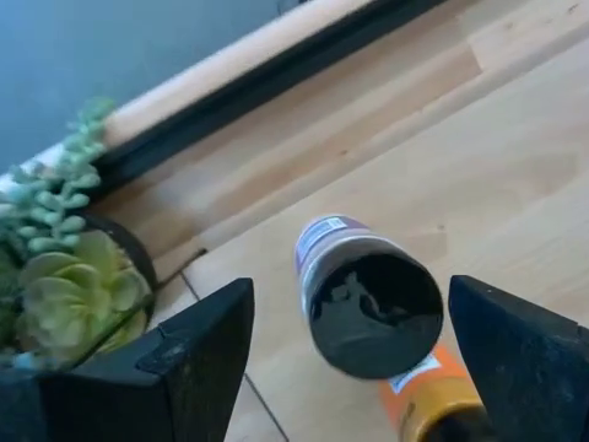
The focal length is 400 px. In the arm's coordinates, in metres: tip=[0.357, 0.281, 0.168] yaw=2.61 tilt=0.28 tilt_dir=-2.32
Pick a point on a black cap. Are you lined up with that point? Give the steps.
Black cap: pixel (373, 306)
Going straight down, the gripper lands at: (340, 281)
Offset right in the image ≈ 0.010 m
Offset up in the image ≈ -0.008 m
Image right, in the arm's axes = (cos(yaw), sin(yaw)) = (cos(2.61), sin(2.61)) = (-0.862, 0.507)
Image up, in the arm's axes = (-sin(yaw), cos(yaw)) = (-0.507, -0.862)
Move = offset right × image right + offset up × image up = 0.010 × (-0.862, 0.507) + (-0.008) × (-0.507, -0.862) = (-0.005, 0.012) m
New position = tip + move = (0.357, 0.281) + (-0.005, 0.012) = (0.352, 0.293) m
Distance to move = √((-0.005)² + 0.012²) = 0.013 m
Lined up (within 0.02 m)? 0.013 < 0.02, so yes
